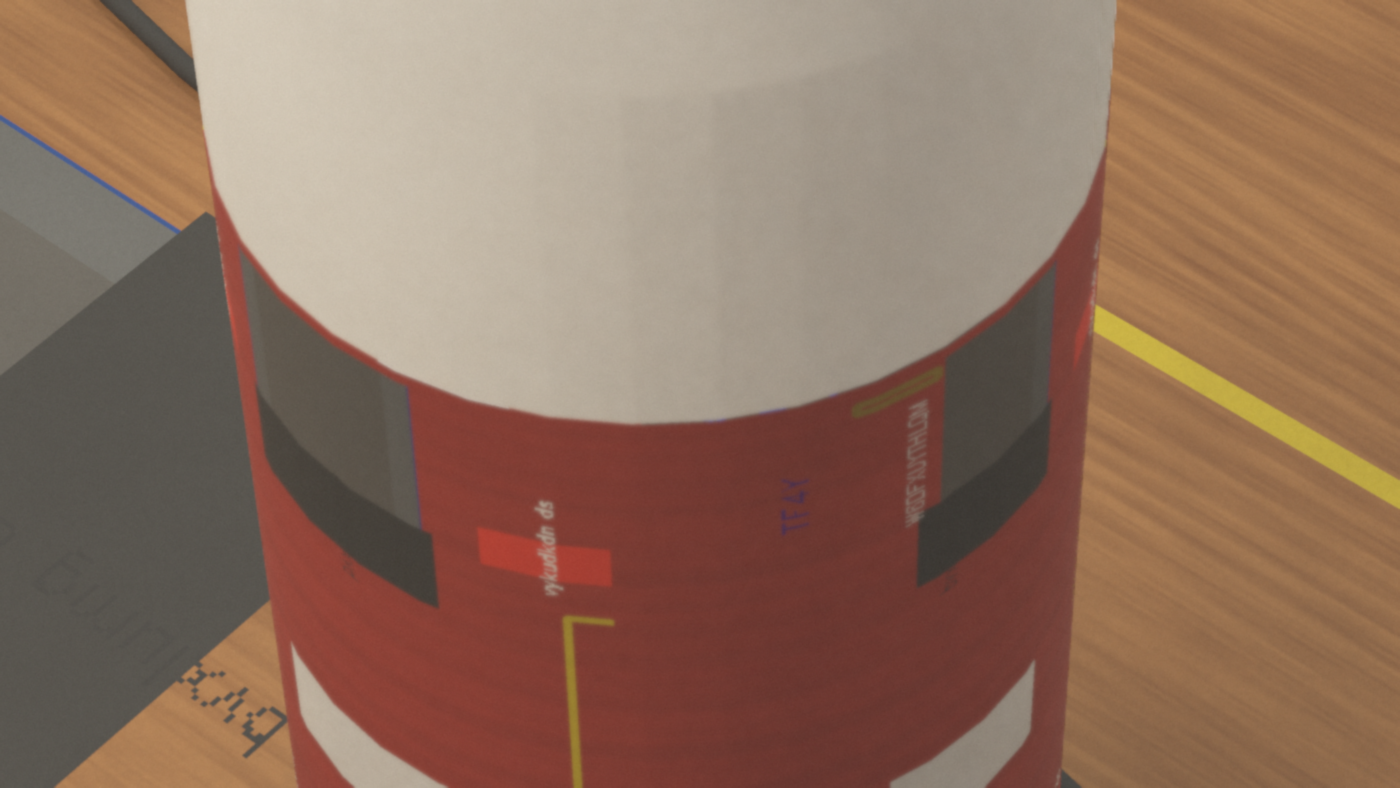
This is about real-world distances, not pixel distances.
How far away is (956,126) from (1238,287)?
9.10 inches

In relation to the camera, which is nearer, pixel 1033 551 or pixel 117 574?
pixel 1033 551

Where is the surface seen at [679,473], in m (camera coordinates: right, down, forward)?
(-0.002, 0.006, 0.351)

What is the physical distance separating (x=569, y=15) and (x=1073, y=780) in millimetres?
208

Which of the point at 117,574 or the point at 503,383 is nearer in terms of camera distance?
the point at 503,383

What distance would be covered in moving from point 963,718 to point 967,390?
0.147ft

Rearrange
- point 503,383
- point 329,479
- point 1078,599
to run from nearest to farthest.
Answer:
point 503,383 → point 329,479 → point 1078,599

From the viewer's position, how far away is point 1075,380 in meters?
0.38

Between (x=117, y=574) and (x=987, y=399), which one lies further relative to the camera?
(x=117, y=574)

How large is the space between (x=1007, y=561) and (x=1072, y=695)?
5.42 inches

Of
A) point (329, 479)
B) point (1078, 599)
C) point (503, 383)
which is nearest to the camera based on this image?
point (503, 383)

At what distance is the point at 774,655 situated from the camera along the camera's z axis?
370 millimetres

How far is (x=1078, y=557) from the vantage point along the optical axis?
20.89 inches

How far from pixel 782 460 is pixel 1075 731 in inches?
6.65

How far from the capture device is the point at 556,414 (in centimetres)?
34.7

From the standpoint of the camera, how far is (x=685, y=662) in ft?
1.21

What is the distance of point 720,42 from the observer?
31.8 cm

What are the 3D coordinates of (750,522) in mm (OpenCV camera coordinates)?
(4, 10, 357)

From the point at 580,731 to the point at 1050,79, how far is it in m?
0.07

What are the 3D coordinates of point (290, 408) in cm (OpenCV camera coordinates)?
(-3.4, 0.1, 36.9)

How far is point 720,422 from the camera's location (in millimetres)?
347

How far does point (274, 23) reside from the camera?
0.33 meters

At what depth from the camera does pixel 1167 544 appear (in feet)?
1.74
